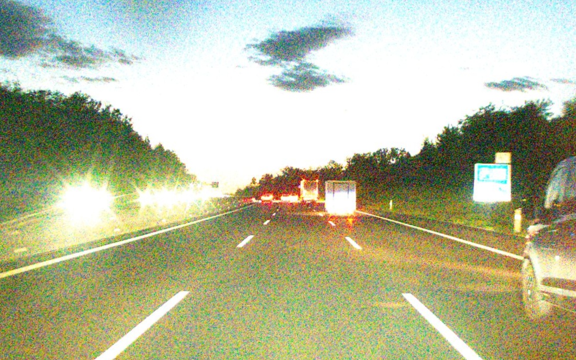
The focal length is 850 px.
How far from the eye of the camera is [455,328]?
9.76 m

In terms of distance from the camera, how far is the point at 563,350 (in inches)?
333

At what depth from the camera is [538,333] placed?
942 cm

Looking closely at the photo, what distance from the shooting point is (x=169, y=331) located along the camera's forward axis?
957cm

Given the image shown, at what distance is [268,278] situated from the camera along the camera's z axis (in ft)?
49.9

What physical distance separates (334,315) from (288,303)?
1.26 m

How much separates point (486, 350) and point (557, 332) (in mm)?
1622

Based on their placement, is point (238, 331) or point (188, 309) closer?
point (238, 331)

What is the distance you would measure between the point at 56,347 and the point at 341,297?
514cm

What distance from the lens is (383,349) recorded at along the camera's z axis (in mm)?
8484

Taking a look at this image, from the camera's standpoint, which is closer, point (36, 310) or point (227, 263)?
point (36, 310)

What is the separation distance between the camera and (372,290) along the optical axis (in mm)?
13660

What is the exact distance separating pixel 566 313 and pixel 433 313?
2015 millimetres

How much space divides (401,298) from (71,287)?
5357 mm

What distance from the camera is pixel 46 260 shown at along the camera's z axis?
19.1 m

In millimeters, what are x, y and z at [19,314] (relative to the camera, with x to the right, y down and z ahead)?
(-3367, 1606, 10801)

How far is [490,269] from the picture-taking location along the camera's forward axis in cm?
1730

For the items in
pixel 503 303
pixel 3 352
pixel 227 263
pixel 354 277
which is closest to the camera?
pixel 3 352

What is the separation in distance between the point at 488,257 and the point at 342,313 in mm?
10698

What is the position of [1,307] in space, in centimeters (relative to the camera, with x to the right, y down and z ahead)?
(-382, 161, 1150)

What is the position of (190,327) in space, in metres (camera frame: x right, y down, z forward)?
(-1.12, 1.63, 9.89)

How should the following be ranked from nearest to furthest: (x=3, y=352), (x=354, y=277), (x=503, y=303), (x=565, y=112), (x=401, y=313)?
(x=3, y=352) < (x=401, y=313) < (x=503, y=303) < (x=354, y=277) < (x=565, y=112)

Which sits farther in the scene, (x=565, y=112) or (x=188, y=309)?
(x=565, y=112)
